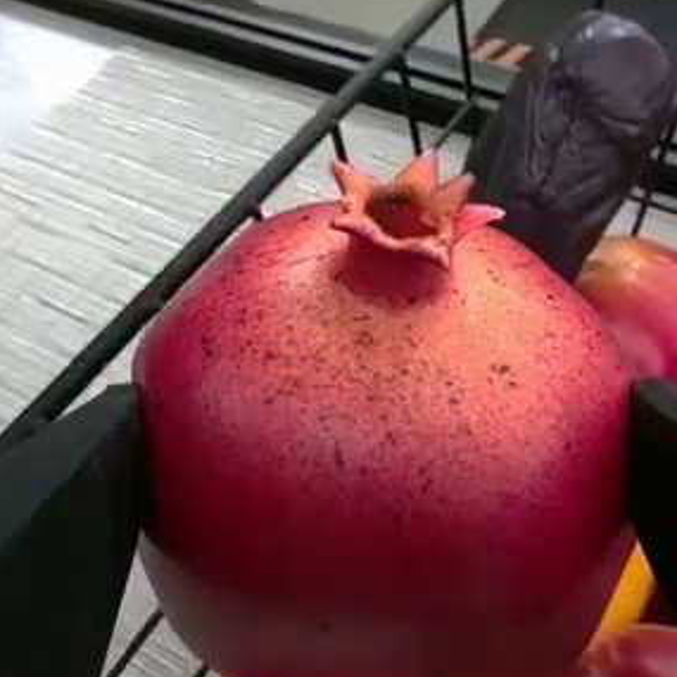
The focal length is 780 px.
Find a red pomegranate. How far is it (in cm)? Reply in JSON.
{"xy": [383, 443], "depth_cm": 8.5}
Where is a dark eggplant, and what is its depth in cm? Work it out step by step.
Location: (578, 122)
Opposite edges: (509, 89), (640, 178)
Size in pixels = sqrt((640 - 509)^2 + (178 - 89)^2) = 158 px
True size: about 3.8 cm
Depth = focal length * true size / size in pixels = 780 * 3.8 / 158 = 18.8 cm
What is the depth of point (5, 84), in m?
0.40
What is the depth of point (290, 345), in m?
0.09
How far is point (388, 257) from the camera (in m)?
0.10
